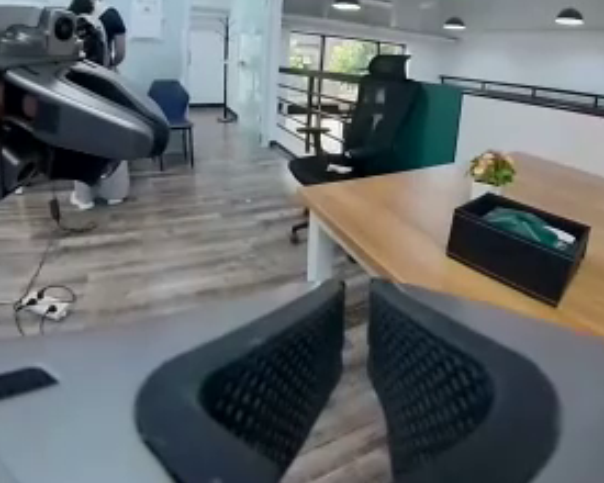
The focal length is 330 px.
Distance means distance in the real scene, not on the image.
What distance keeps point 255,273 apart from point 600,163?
167.5cm

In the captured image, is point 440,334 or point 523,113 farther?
point 523,113

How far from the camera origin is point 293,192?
2846mm

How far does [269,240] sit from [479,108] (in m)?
1.459

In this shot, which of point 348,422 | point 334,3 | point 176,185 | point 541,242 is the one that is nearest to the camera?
point 541,242

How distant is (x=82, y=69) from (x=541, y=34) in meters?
6.926

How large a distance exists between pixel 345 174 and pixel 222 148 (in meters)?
2.448

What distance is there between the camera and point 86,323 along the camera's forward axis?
1453mm

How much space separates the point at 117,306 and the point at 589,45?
6.836m

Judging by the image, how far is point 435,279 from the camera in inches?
20.42

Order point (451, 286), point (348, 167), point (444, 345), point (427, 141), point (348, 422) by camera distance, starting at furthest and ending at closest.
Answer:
point (348, 167)
point (427, 141)
point (348, 422)
point (451, 286)
point (444, 345)

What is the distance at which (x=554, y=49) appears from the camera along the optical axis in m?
4.105

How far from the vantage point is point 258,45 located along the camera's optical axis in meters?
3.661

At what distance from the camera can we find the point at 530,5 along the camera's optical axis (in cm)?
410.6

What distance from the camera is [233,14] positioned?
13.469 ft

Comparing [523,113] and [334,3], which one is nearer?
[523,113]

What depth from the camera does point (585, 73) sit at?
3829mm

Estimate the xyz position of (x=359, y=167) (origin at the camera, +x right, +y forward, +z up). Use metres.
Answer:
(0.335, 1.929, 0.426)

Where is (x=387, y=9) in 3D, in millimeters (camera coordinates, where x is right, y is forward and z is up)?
(1553, 5105, 4355)

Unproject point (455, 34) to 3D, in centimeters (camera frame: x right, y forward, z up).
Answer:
(303.9, 520.0, 400.2)

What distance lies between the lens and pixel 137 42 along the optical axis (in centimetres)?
293.2

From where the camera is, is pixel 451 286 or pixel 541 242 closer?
pixel 541 242

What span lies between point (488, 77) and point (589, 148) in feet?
19.424
